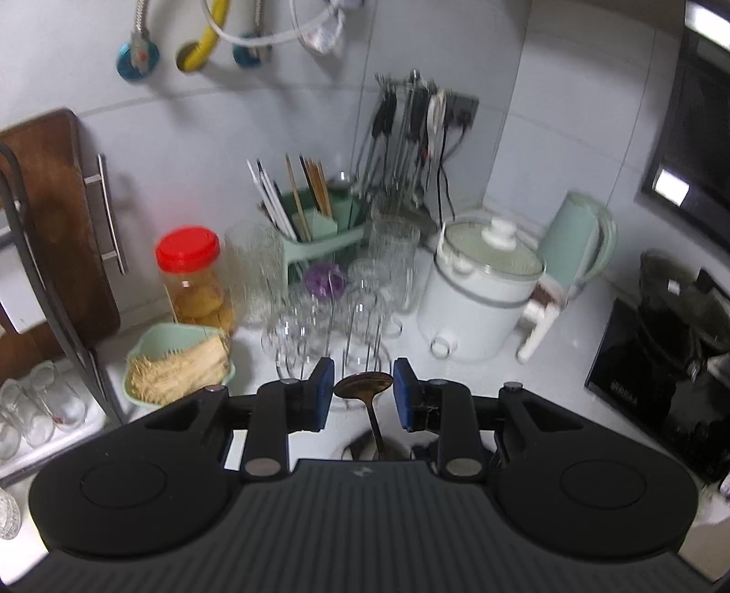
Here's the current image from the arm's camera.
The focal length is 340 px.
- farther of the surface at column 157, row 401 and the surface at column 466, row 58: The surface at column 466, row 58.
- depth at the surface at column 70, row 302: 301 millimeters.
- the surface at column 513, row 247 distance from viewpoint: 468 millimeters.
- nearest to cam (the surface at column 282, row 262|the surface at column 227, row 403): The surface at column 227, row 403.
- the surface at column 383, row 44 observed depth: 502 millimeters.
